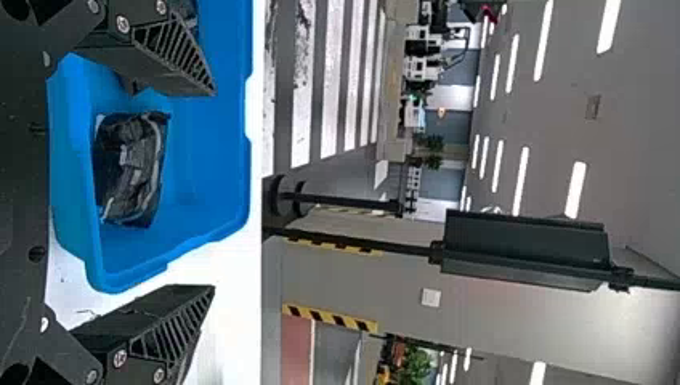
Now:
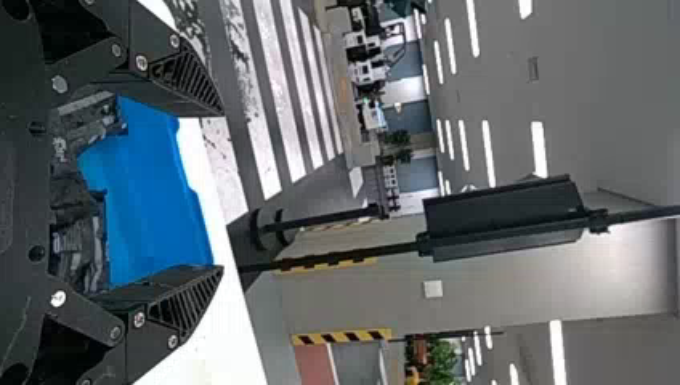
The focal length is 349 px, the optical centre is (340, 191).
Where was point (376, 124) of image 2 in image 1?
[414, 123]
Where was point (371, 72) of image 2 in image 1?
[424, 70]
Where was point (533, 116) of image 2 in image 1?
[579, 156]
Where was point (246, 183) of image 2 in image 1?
[277, 147]
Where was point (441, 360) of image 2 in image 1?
[415, 367]
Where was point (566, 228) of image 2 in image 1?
[585, 277]
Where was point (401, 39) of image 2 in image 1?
[464, 44]
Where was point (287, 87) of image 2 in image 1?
[340, 63]
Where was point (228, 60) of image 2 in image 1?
[292, 22]
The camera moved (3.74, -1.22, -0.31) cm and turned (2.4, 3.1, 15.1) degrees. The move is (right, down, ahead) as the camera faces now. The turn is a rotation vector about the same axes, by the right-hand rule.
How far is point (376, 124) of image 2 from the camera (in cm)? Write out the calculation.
Match in image 1: (414, 123)
Lens distortion: small
Corrected for the turn = (414, 123) rotated by (-2.4, -3.1, -15.1) degrees = (376, 124)
Disparity in x = 376 - 376 = 0 px, too small to triangulate
Depth ≈ 984.9 cm
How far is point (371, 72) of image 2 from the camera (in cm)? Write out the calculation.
Match in image 1: (424, 70)
Lens distortion: small
Corrected for the turn = (424, 70) rotated by (-2.4, -3.1, -15.1) degrees = (372, 72)
Disparity in x = 372 - 371 = 1 px, too small to triangulate
Depth ≈ 957.8 cm
